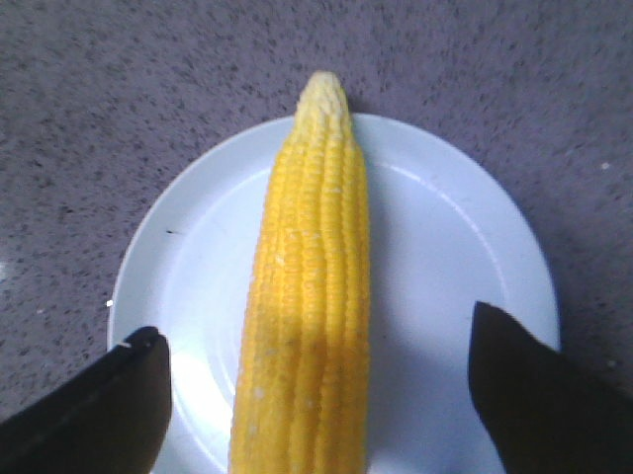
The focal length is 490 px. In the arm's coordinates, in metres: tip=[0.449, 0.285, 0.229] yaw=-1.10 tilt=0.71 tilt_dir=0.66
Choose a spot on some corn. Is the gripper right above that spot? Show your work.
Corn: pixel (300, 414)
Where the gripper would land: (353, 370)
Offset right in the picture ≈ -0.018 m
Offset up in the picture ≈ -0.013 m
Picture right, in the arm's axes = (cos(yaw), sin(yaw)) = (cos(-1.10), sin(-1.10)) = (0.454, -0.891)
Picture up, in the arm's axes = (-sin(yaw), cos(yaw)) = (0.891, 0.454)
Move = offset right × picture right + offset up × picture up = -0.018 × (0.454, -0.891) + (-0.013) × (0.891, 0.454) = (-0.020, 0.010) m
Target = tip + move = (0.449, 0.285) + (-0.020, 0.010) = (0.429, 0.295) m
Distance to move = √((-0.020)² + 0.010²) = 0.022 m
Lined up (within 0.02 m)? 0.022 ≥ 0.02, so no
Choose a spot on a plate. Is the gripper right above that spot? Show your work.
Plate: pixel (453, 244)
Where the gripper would land: (353, 370)
Offset right in the picture ≈ 0.043 m
Offset up in the picture ≈ 0.053 m
Picture right, in the arm's axes = (cos(yaw), sin(yaw)) = (cos(-1.10), sin(-1.10)) = (0.454, -0.891)
Picture up, in the arm's axes = (-sin(yaw), cos(yaw)) = (0.891, 0.454)
Move = offset right × picture right + offset up × picture up = 0.043 × (0.454, -0.891) + 0.053 × (0.891, 0.454) = (0.067, -0.014) m
Target = tip + move = (0.449, 0.285) + (0.067, -0.014) = (0.516, 0.271) m
Distance to move = √(0.067² + (-0.014)²) = 0.068 m
Lined up (within 0.02 m)? 0.068 ≥ 0.02, so no
